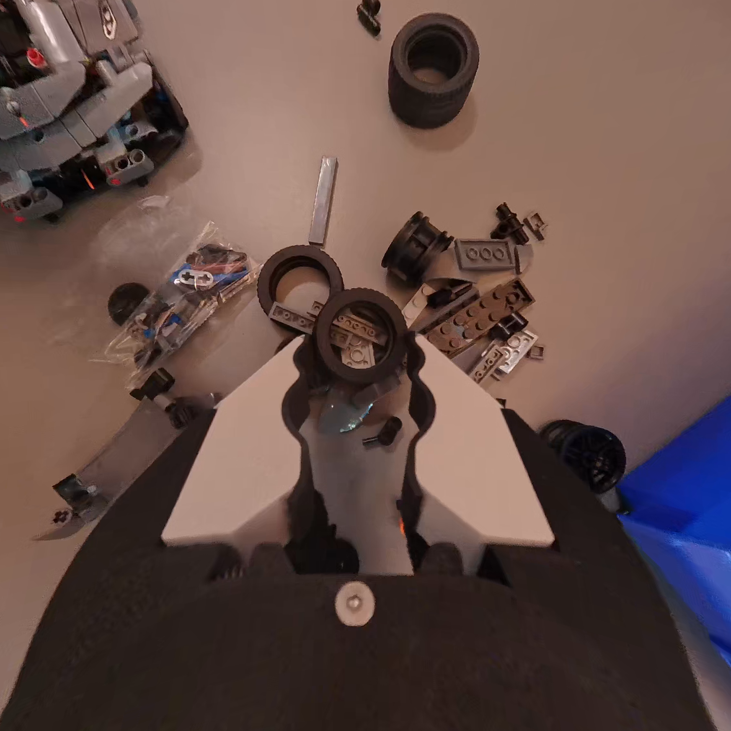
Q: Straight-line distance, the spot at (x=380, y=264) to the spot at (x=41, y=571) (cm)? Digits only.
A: 22.9
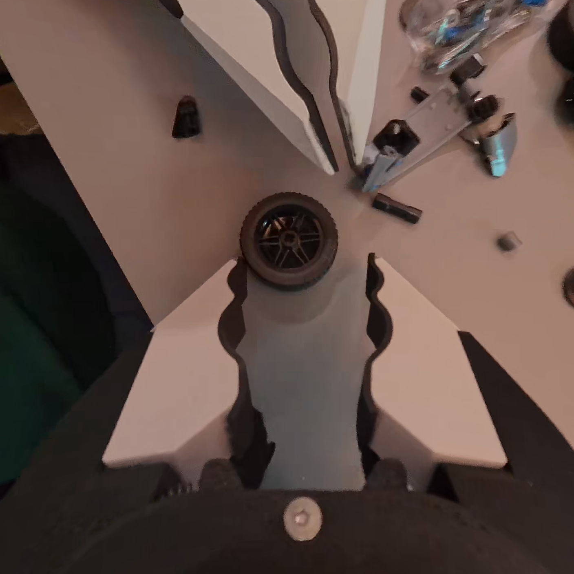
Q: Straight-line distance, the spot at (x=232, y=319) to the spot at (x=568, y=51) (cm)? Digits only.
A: 21.9
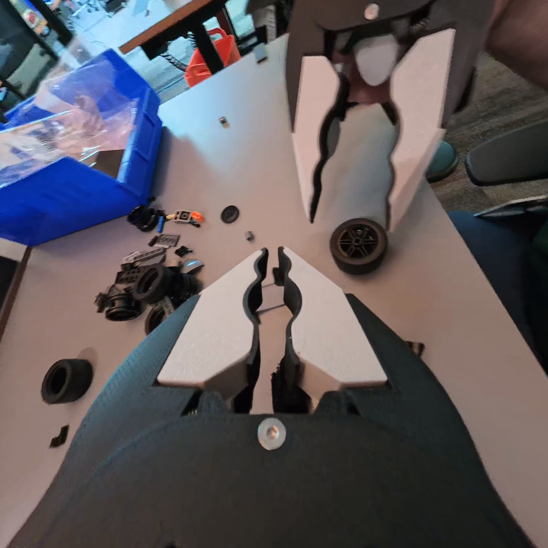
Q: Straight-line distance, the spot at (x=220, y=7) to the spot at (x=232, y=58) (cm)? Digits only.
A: 67.7
